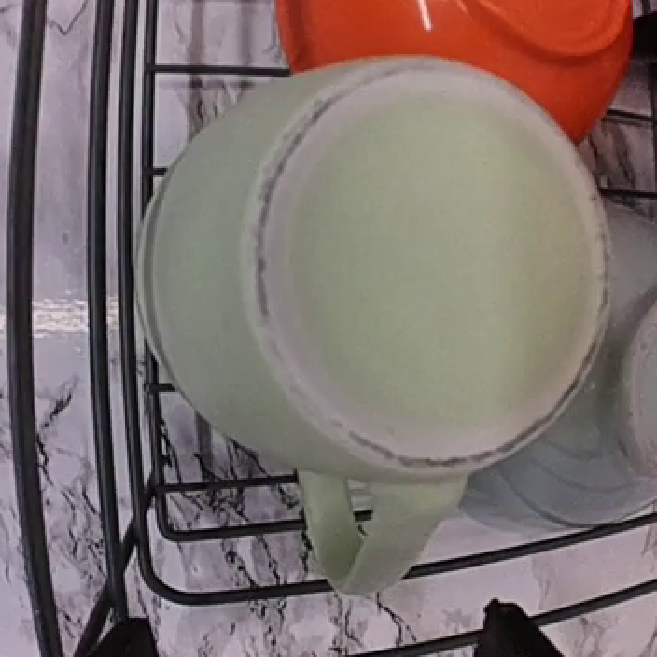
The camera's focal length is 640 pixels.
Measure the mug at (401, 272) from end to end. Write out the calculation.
True size ≈ 6.7 cm
Edge pixels: (213, 423), (568, 140)
Apparent size = √((568 - 213)² + (423 - 140)²) = 454 px
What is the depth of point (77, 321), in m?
0.19
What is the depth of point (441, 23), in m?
0.14
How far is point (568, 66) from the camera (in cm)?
14.6
